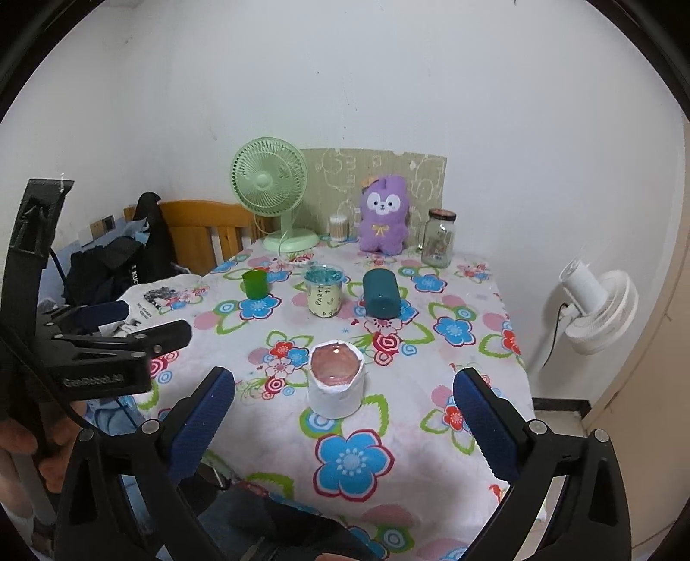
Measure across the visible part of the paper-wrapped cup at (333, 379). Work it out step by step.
Physical span: about 6.0 cm
Edges: (308, 379), (363, 379)
Apparent span = 363 - 308 = 55 px
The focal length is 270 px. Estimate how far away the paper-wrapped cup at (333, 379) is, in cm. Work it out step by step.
Distance = focal length * physical span / apparent span = 270 * 6.0 / 55 = 29.5 cm
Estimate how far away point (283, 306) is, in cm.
51.0
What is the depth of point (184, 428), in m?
0.065
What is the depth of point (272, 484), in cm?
22.2
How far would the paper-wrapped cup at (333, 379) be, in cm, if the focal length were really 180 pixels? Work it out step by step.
Distance = focal length * physical span / apparent span = 180 * 6.0 / 55 = 19.6 cm
